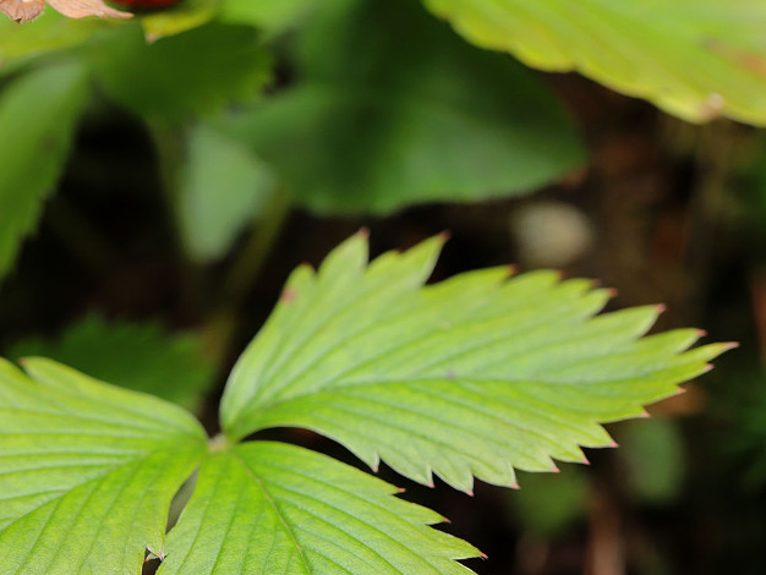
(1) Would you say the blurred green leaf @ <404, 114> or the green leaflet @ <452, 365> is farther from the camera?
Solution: blurred green leaf
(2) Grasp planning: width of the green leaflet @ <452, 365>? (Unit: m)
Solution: 0.019
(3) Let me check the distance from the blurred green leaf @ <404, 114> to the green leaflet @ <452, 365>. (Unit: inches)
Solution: 1.5
